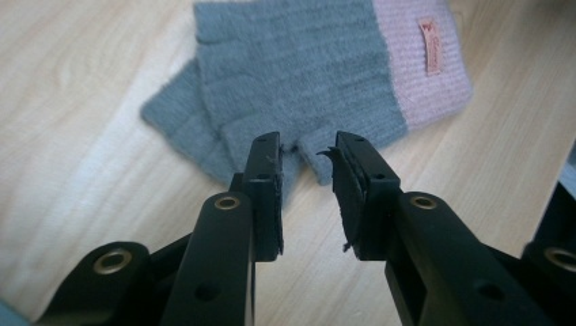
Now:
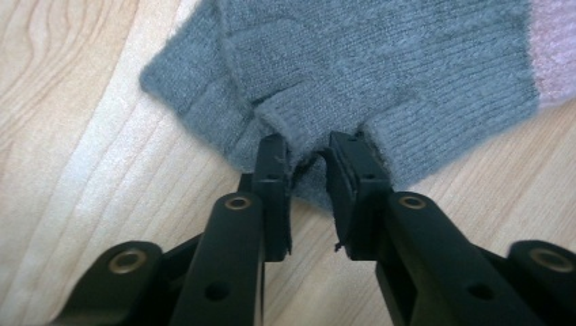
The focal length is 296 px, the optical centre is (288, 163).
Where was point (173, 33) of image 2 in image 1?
[166, 81]
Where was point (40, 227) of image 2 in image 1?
[47, 217]
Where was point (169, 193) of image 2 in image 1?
[155, 192]
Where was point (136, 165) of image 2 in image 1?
[131, 171]
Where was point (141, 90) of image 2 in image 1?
[140, 117]
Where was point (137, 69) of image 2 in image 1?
[138, 104]
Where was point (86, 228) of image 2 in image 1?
[86, 218]
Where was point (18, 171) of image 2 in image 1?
[34, 173]
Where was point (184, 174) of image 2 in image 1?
[168, 178]
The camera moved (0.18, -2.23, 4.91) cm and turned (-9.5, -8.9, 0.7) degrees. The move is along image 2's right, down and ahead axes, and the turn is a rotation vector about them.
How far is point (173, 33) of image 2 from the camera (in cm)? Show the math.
Same point in image 1: (166, 81)
Lens distortion: small
With the camera's turn undone = (166, 81) rotated by (9.5, 8.9, -0.7) degrees = (210, 32)
Parallax in x = 210 - 173 = 37 px
Pixels from centre = 210 - 288 = -78 px
Depth = (focal length * move right - pixels from centre * move ahead) / parallax = (296 * 0.18 - (-78) * 4.91) / 37 = (53.28 - (-382.98)) / 37 = 436.26 / 37 = 11.8 cm
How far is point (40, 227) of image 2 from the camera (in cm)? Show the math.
Same point in image 1: (47, 217)
Lens distortion: small
With the camera's turn undone = (47, 217) rotated by (9.5, 8.9, -0.7) degrees = (119, 167)
Parallax in x = 119 - 40 = 79 px
Pixels from centre = 119 - 288 = -169 px
Depth = (focal length * move right - pixels from centre * move ahead) / parallax = (296 * 0.18 - (-169) * 4.91) / 79 = (53.28 - (-829.79)) / 79 = 883.07 / 79 = 11.2 cm
